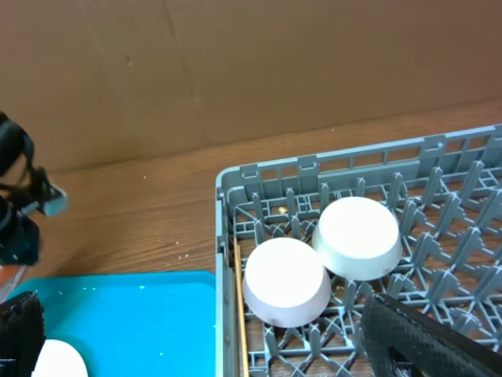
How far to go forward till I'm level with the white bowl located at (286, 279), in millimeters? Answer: Around 267 millimeters.
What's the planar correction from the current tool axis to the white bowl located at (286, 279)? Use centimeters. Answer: 10.2 centimeters right and 20.9 centimeters down.
